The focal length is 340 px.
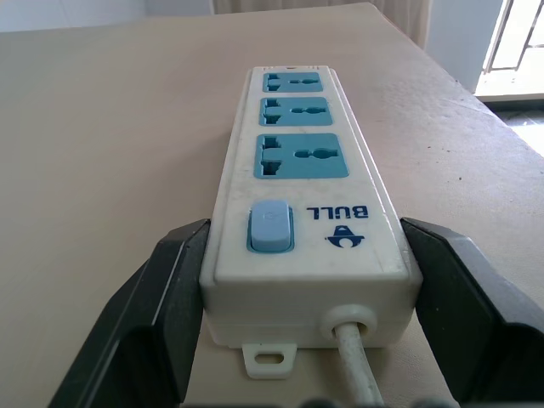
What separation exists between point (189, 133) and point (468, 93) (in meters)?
0.194

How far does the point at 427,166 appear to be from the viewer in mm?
170

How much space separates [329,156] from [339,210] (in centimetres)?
3.6

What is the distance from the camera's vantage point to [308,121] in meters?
0.149

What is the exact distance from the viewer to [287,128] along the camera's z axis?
0.145 m

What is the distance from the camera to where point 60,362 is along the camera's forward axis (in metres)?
0.104

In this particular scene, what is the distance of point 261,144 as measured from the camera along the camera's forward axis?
0.443 ft

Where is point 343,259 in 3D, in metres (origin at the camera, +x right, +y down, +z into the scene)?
(0.018, 0.014, 0.085)

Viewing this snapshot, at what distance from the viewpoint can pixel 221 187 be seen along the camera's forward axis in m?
0.114

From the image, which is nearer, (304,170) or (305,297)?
(305,297)

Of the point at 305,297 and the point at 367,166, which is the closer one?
the point at 305,297

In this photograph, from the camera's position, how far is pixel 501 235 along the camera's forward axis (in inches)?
5.16

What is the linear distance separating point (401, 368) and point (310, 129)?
0.095 metres

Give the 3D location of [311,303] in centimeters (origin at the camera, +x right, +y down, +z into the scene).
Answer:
(1.0, 2.5, 8.5)

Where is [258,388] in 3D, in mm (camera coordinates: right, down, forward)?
(-4, 52, 94)

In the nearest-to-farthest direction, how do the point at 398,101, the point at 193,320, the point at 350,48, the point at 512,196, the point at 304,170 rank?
the point at 193,320 < the point at 304,170 < the point at 512,196 < the point at 398,101 < the point at 350,48

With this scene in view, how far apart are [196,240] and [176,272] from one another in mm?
18

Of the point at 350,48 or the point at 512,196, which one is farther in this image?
the point at 350,48

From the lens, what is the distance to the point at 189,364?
7.6cm

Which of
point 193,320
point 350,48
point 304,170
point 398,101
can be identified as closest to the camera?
point 193,320

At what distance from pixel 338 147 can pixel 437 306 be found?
0.071m

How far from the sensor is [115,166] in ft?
0.629

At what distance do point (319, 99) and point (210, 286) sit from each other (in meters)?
0.119
